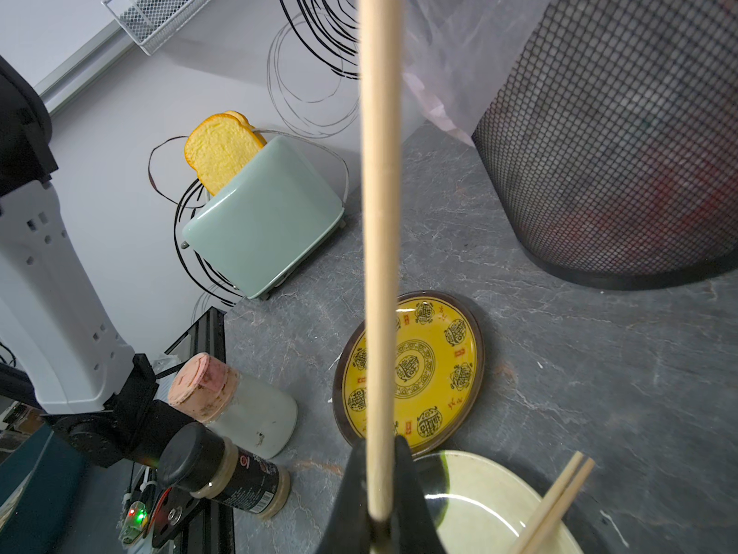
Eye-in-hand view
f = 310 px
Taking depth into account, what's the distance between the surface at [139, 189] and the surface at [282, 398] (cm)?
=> 46.4
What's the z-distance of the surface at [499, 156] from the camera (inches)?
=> 7.8
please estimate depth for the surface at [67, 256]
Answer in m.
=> 0.267
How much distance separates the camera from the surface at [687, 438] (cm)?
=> 15.9
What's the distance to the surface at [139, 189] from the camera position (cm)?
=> 55.3
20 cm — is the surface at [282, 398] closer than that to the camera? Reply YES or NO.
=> NO.
